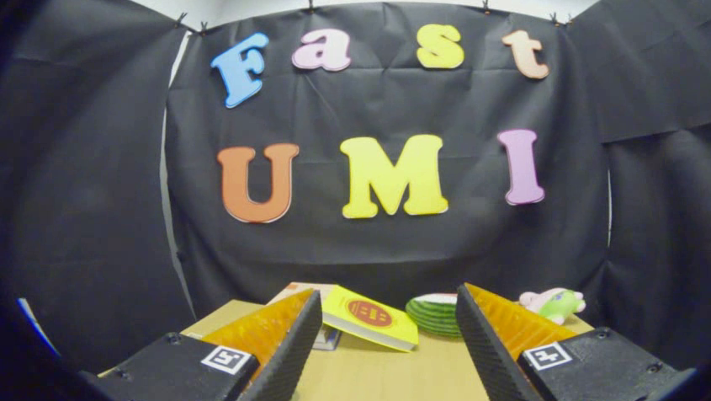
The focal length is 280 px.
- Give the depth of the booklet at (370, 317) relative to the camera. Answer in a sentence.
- In this image, the depth of the booklet at (370, 317) is roughly 632 millimetres.
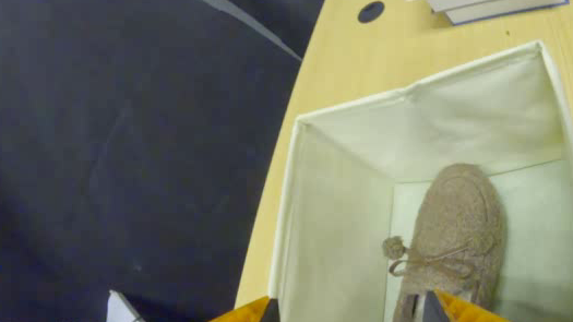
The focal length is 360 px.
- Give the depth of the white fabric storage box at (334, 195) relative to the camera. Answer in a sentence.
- In this image, the depth of the white fabric storage box at (334, 195) is roughly 300 millimetres.
